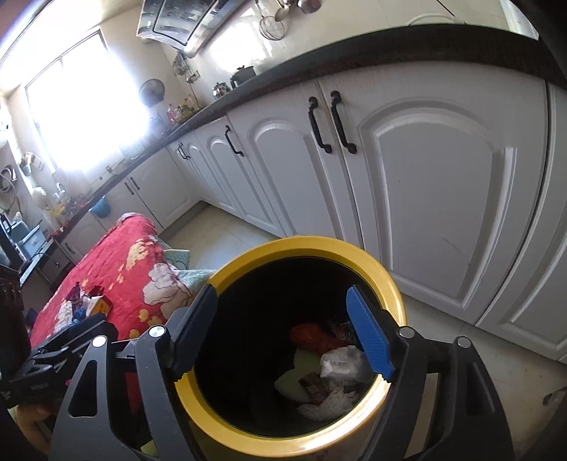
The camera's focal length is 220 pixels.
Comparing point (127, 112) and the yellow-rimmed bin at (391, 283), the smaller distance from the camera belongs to the yellow-rimmed bin at (391, 283).
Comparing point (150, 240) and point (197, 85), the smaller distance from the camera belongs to point (150, 240).
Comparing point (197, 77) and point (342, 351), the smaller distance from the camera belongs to point (342, 351).
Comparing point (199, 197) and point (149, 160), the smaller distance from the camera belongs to point (149, 160).
